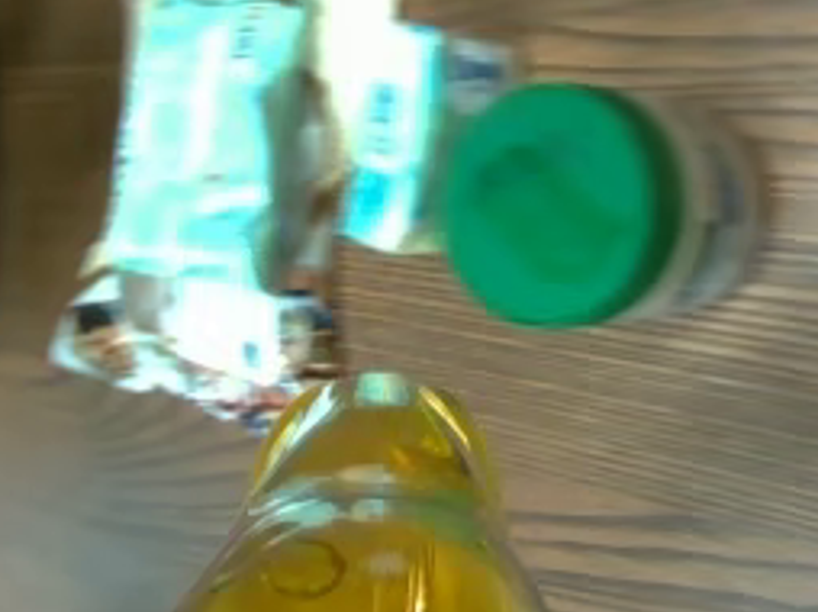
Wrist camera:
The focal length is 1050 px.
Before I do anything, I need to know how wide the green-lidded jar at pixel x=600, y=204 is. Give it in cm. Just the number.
5.9
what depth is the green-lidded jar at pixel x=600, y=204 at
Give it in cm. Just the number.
26.6
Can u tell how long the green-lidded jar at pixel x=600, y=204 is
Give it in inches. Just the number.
3.6
